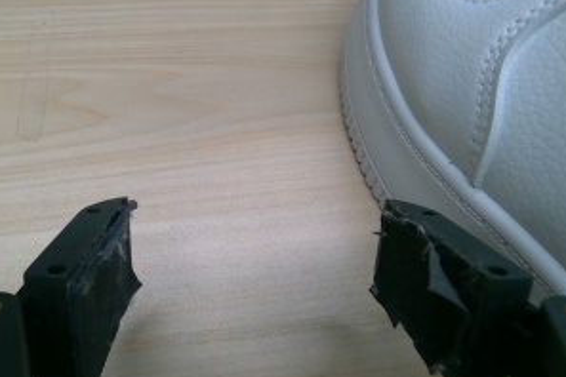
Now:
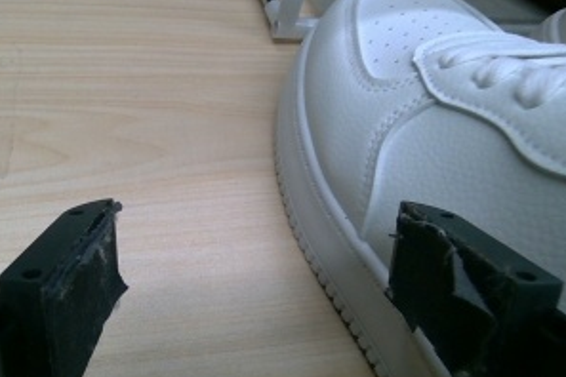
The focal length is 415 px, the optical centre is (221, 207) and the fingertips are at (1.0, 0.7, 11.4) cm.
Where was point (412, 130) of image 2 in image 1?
[548, 38]
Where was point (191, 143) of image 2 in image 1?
[243, 99]
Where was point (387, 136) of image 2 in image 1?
[510, 51]
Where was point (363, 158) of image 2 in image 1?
[474, 84]
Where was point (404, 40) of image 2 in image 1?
out of view
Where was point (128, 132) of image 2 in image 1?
[172, 89]
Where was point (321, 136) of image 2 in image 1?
[408, 68]
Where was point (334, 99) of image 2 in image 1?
[425, 22]
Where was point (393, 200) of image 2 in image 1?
[521, 131]
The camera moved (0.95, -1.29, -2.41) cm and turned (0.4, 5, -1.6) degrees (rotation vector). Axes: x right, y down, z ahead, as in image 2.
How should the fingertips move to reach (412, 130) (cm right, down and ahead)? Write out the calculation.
Match in image 1: (548, 38)
Lens distortion: small
Without the rotation = (548, 38) rotated by (-0.4, -5, 1.6) degrees = (496, 60)
Disparity in x = 496 − 412 = 84 px
Pixels from centre = 496 − 221 = 275 px
Depth = (focal length × move right − pixels from centre × move ahead) / disparity = (415 × 0.95 − 275 × (-2.41)) / 84 = (394.25 − (-662.75)) / 84 = 1057 / 84 = 12.6 cm
Right of the camera = (x − centre x) × depth / focal length = (412 − 221) × 12.6 / 415 = 5.8 cm
Down from the camera = (y − centre y) × depth / focal length = (130 − 207) × 12.6 / 415 = -2.3 cm
Offset = (right, down, depth) − fingertips = (5.8, -2.3, 12.6) − (1.0, 0.7, 11.4) = (4.8, -3.0, 1.2) cm
Is that point where the fingertips would close? no
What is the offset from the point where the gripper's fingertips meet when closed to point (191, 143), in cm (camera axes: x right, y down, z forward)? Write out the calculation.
Match in image 1: (243, 99)
Lens distortion: small
Without the rotation = (243, 99) rotated by (-0.4, -5, 1.6) degrees = (210, 102)
Disparity in y = 102 − 143 = -41 px
Pixels from centre = 102 − 207 = -105 px
Depth = (focal length × move down − pixels from centre × move ahead) / disparity = (415 × (-1.29) − (-105) × (-2.41)) / (-41) = (-535.35 − 253.05) / (-41) = -788.4 / (-41) = 19.2 cm
Right of the camera = (x − centre x) × depth / focal length = (191 − 221) × 19.2 / 415 = -1.4 cm
Down from the camera = (y − centre y) × depth / focal length = (143 − 207) × 19.2 / 415 = -3.0 cm
Offset = (right, down, depth) − fingertips = (-1.4, -3.0, 19.2) − (1.0, 0.7, 11.4) = (-2.4, -3.7, 7.8) cm
Is that point where the fingertips would close? no
